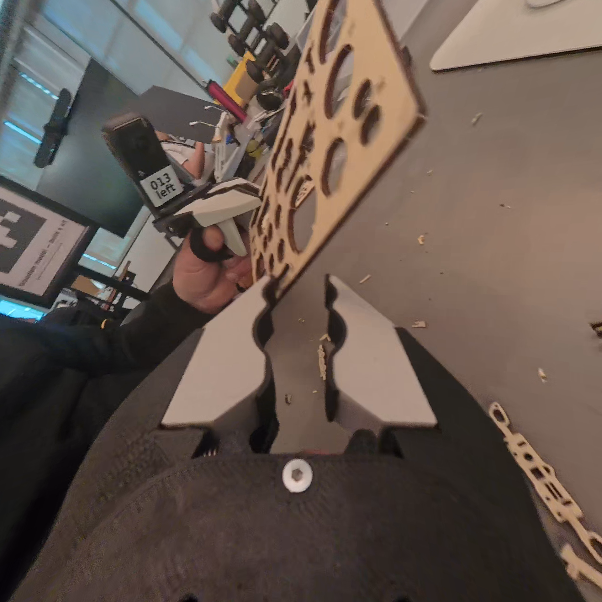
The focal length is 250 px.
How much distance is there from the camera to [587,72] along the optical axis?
0.164m

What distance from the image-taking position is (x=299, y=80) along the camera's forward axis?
11.8 centimetres

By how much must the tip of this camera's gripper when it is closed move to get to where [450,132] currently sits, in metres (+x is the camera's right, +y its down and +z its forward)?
(0.135, -0.138, 0.076)

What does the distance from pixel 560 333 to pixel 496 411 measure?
0.048 meters

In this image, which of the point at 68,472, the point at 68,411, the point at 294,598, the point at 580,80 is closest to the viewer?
the point at 294,598

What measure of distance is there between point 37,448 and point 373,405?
0.276 m

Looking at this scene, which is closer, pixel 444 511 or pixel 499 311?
pixel 444 511

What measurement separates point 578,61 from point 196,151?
6.492 ft

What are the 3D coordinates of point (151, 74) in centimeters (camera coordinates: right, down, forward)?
(-218.7, -330.9, 369.0)

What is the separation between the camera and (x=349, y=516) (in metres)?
0.044

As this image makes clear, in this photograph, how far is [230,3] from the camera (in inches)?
35.03

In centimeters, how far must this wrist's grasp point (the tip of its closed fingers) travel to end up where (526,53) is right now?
25.8

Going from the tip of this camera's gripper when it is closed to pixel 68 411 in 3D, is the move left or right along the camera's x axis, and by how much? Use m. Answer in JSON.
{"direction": "left", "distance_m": 0.217}

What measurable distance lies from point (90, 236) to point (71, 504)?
2.687ft

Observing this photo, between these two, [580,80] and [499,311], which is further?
[580,80]

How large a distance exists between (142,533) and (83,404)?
28.9 centimetres

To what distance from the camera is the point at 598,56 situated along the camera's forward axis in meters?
0.163

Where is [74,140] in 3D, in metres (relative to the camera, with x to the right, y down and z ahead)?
(-2.506, -1.771, 2.794)

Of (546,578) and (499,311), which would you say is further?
(499,311)

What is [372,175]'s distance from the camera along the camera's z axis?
70 millimetres

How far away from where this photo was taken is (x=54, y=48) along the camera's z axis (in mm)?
3195

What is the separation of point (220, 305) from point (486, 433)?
0.305 metres

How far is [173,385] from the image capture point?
71 millimetres

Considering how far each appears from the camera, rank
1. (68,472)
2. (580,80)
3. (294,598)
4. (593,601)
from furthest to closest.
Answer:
1. (68,472)
2. (580,80)
3. (593,601)
4. (294,598)

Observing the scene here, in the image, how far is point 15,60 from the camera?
10.238 feet

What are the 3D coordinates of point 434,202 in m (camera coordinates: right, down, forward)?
(0.110, -0.082, 0.208)

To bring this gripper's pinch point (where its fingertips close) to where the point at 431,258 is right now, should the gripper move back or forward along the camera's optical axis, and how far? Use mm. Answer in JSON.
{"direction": "forward", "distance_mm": 35}
